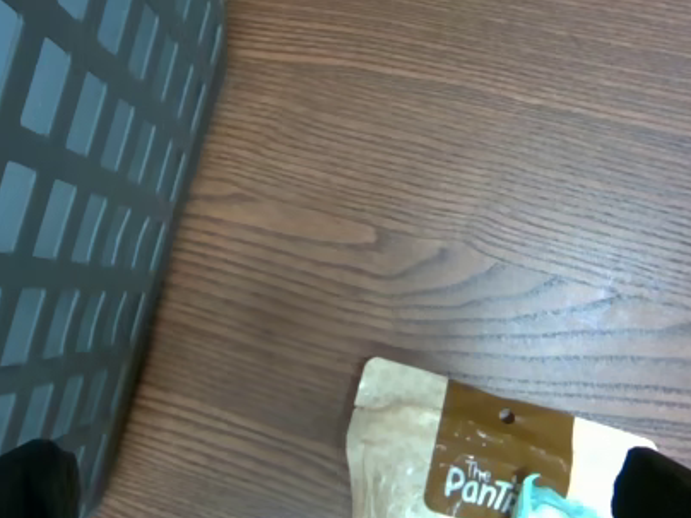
- Tell which is farther away: point (462, 453) or point (421, 200).
- Point (421, 200).
- Of the brown pouch at (481, 481) and point (36, 216), which has the smaller depth?
- Point (36, 216).
- Camera-wise, point (484, 441) or point (296, 164), which is closer?
- Point (484, 441).
- Where along the depth axis is point (578, 250), counting from the camera, in centimetres? No need to be exact.
- 30 centimeters.
- what's the real distance point (296, 164) to the brown pouch at (481, 481)
Use centimetres. No need to be exact.
- 19 centimeters.
- Based on this photo, what's the distance between point (578, 250) and point (130, 353), in centimetres? No need to be exact.
- 24 centimeters.
